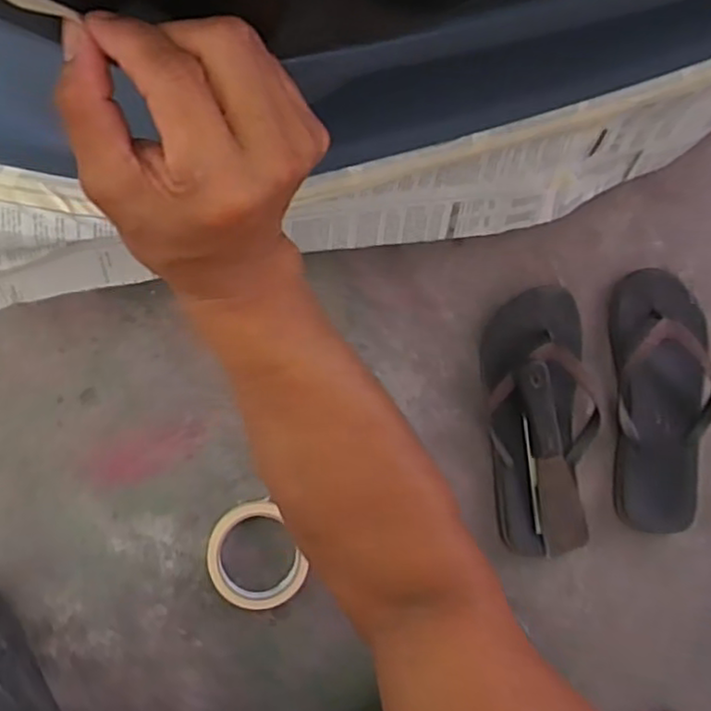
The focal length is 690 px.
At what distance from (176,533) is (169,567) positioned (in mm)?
32

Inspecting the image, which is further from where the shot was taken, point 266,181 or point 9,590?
point 9,590

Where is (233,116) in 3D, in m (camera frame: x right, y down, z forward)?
(-0.044, -0.087, 0.244)

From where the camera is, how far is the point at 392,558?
0.341 metres

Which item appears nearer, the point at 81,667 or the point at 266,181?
the point at 266,181

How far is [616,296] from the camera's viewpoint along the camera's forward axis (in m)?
0.761

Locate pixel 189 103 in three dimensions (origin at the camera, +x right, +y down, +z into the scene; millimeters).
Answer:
(-58, -87, 232)

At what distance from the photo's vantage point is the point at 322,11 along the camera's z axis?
295 mm

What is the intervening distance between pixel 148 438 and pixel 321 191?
32.2cm

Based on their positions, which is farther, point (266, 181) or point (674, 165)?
point (674, 165)

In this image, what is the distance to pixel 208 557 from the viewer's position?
25.58 inches

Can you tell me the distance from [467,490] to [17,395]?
1.497 feet

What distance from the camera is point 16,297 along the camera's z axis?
0.563 metres

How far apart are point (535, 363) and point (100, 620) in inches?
19.23

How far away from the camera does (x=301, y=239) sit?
0.625 metres

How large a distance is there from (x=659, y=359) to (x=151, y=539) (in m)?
0.547

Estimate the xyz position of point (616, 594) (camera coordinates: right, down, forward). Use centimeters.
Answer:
(27.2, 25.1, 74.5)

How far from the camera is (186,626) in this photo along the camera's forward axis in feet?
2.166

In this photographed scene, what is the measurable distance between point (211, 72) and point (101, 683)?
23.75 inches

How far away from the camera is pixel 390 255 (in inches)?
28.24

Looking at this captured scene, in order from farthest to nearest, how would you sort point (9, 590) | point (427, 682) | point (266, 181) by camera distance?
point (9, 590)
point (427, 682)
point (266, 181)

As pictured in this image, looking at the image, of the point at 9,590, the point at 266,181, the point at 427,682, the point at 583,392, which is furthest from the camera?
the point at 583,392

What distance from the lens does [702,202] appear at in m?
0.785
